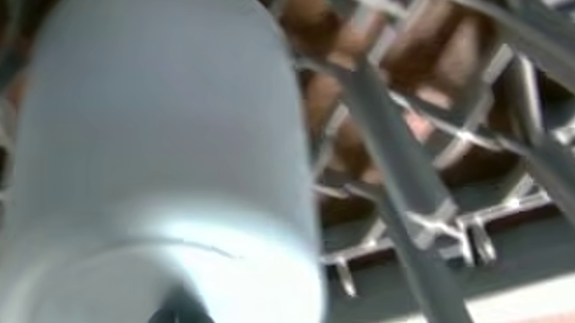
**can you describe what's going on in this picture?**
it's a blurry close-up with a big pale, rounded object that looks like a cup filling the left side. next to it is a rack or grid of grey bars and thinner shiny wires, with brownish shapes showing through the gaps. there's a pale pinkish patch down in the bottom right corner.

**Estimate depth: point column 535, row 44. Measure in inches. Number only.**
7.0

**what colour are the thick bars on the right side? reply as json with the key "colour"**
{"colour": "grey"}

